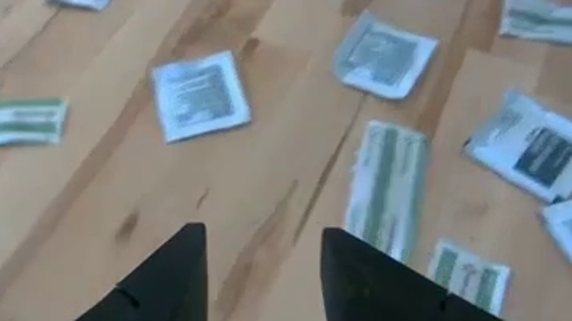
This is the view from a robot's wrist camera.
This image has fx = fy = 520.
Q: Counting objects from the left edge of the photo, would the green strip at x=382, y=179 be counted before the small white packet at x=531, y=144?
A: Yes.
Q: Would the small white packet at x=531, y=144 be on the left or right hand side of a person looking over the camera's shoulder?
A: Right.
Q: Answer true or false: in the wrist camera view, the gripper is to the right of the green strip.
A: False.
